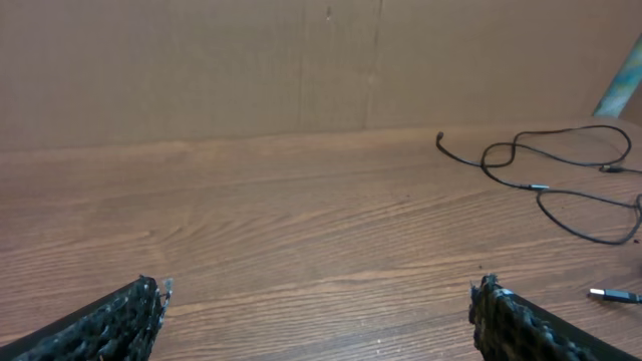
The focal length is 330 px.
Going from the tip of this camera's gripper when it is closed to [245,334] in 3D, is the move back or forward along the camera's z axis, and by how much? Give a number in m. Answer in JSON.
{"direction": "forward", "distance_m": 0.220}

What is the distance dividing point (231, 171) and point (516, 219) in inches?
17.91

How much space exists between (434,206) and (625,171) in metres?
0.44

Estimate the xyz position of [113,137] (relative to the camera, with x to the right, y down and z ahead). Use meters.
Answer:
(-0.382, -0.079, 0.594)

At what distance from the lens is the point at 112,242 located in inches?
15.87

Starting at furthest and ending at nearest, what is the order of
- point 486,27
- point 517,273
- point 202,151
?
point 486,27
point 202,151
point 517,273

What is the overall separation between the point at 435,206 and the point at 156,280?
39.3cm

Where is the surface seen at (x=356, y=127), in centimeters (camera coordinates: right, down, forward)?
(7.6, -11.7, 71.7)

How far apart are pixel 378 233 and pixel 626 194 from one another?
1.550 feet

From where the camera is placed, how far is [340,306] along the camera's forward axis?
34.8 cm

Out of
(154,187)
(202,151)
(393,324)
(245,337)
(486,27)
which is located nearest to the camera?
(245,337)

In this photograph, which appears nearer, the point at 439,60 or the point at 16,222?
the point at 16,222

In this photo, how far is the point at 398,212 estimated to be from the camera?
48.6cm

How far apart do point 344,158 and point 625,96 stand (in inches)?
33.41

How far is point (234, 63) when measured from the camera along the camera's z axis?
0.58 meters

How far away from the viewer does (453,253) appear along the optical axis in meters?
0.42

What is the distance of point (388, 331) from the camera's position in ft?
1.07

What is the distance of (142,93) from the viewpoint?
56.7cm

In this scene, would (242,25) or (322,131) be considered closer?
(242,25)

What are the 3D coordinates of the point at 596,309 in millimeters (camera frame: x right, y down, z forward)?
(309, 144, 363)

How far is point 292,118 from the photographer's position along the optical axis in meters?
0.67

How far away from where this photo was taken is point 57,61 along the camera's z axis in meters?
0.51

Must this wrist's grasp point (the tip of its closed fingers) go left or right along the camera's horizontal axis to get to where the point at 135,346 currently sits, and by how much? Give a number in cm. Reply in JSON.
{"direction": "left", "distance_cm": 4.8}

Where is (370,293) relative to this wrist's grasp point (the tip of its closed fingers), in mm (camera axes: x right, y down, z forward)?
(55, 92, 269)

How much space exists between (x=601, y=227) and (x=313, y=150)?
1.556 ft

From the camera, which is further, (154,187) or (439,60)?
(439,60)

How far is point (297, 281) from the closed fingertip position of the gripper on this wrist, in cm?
28.8
